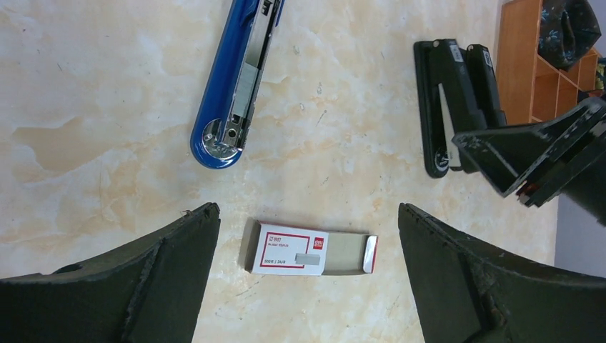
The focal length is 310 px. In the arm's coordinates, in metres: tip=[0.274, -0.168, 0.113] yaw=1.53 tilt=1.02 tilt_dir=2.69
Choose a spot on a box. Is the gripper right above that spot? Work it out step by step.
Box: at (291, 250)
Where the gripper would land: (235, 199)
Offset right in the picture ≈ 0.043 m
Offset up in the picture ≈ -0.041 m
Picture right, in the arm's axes = (cos(yaw), sin(yaw)) = (cos(1.53), sin(1.53)) = (0.041, 0.999)
Picture up, in the arm's axes = (-sin(yaw), cos(yaw)) = (-0.999, 0.041)
Move = offset right × picture right + offset up × picture up = 0.043 × (0.041, 0.999) + (-0.041) × (-0.999, 0.041) = (0.043, 0.041) m
New position = tip + move = (0.274, -0.168) + (0.043, 0.041) = (0.317, -0.127) m
Distance to move = √(0.043² + 0.041²) = 0.059 m
Lined up (within 0.02 m)? 0.059 ≥ 0.02, so no
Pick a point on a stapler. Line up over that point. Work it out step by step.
Stapler: at (217, 142)
Where the gripper would land: (235, 199)
Offset right in the picture ≈ -0.019 m
Offset up in the picture ≈ 0.040 m
Picture right, in the arm's axes = (cos(yaw), sin(yaw)) = (cos(1.53), sin(1.53)) = (0.041, 0.999)
Picture up, in the arm's axes = (-sin(yaw), cos(yaw)) = (-0.999, 0.041)
Move = offset right × picture right + offset up × picture up = -0.019 × (0.041, 0.999) + 0.040 × (-0.999, 0.041) = (-0.041, -0.017) m
New position = tip + move = (0.274, -0.168) + (-0.041, -0.017) = (0.233, -0.185) m
Distance to move = √((-0.041)² + (-0.017)²) = 0.044 m
Already lined up (within 0.02 m)? 0.044 ≥ 0.02, so no
